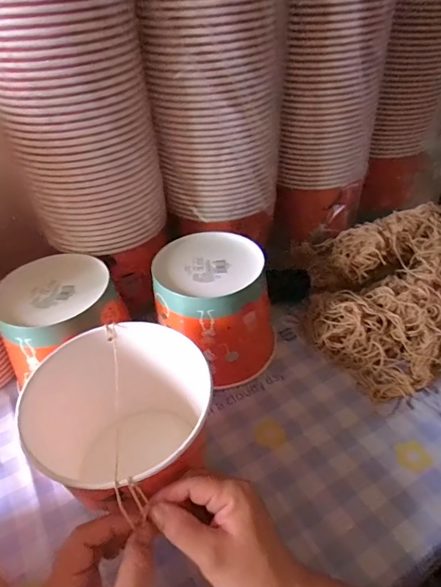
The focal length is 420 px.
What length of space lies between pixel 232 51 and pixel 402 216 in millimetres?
368

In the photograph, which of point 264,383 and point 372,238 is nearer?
point 264,383

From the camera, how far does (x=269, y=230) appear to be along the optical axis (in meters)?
0.62

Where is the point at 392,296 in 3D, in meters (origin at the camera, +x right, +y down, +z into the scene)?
(0.220, 0.003, 0.537)

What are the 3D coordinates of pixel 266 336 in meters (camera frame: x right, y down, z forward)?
(0.059, 0.055, 0.533)

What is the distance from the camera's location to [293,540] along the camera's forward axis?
0.37m

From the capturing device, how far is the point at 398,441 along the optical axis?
1.475 feet

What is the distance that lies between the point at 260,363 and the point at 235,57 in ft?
1.14

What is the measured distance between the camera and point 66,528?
398mm

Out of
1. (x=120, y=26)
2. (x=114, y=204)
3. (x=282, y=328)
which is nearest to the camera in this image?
(x=120, y=26)

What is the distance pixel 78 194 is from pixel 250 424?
32.4 cm

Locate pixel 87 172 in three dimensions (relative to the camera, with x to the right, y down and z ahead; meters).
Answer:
(-0.145, -0.131, 0.455)

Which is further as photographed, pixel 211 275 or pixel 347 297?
pixel 347 297

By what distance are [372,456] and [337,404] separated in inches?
2.73

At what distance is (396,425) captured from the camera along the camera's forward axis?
46.4 centimetres

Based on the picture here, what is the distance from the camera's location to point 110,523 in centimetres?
28.8

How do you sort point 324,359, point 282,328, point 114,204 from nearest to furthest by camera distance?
point 114,204
point 324,359
point 282,328

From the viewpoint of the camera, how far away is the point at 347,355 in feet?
1.73

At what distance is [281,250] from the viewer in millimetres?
633

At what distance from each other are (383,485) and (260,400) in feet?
0.52

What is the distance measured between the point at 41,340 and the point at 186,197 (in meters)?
0.25

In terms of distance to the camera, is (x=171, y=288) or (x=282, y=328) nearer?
(x=171, y=288)

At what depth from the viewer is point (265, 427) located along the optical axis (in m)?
0.47
